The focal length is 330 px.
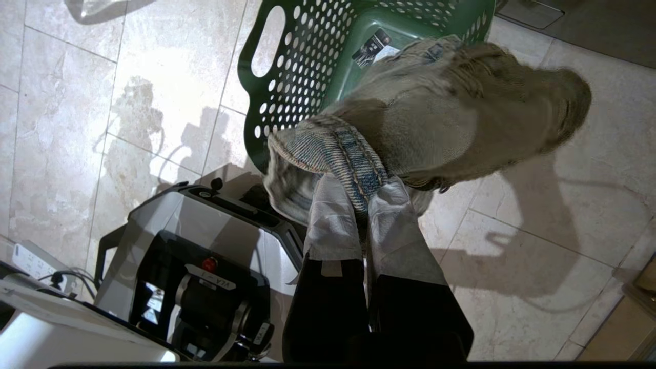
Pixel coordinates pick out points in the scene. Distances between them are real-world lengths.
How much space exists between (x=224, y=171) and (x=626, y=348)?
101.3 cm

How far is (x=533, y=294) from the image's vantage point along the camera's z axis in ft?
2.540

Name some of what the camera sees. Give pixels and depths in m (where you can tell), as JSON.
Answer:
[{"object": "power strip", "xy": [31, 256], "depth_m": 1.150}, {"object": "dark green laundry basket", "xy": [307, 67], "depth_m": 0.627}, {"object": "pale denim garment", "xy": [435, 113]}]

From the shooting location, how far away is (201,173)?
0.930m

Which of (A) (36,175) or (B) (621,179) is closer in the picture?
(B) (621,179)

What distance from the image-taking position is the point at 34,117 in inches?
40.85

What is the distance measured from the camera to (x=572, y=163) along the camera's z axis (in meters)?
0.695

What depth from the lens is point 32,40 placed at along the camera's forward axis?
978 millimetres

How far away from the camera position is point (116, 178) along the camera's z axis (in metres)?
1.006

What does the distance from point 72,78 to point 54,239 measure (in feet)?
1.836

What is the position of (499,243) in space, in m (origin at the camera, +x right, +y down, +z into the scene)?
(0.393, 0.136, 0.768)

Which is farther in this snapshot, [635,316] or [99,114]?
[99,114]

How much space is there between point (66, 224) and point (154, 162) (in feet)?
1.449

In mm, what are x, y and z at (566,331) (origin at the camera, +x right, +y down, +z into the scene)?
(556, 347, 775)

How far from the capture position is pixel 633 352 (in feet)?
2.200

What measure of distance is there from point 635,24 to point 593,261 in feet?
1.596

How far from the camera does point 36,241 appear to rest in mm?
1149
